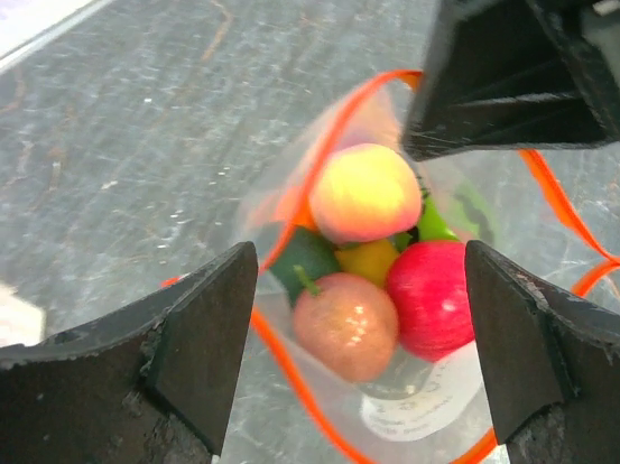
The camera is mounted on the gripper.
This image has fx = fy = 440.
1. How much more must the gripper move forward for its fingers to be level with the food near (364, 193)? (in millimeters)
98 mm
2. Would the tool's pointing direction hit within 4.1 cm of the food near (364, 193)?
nope
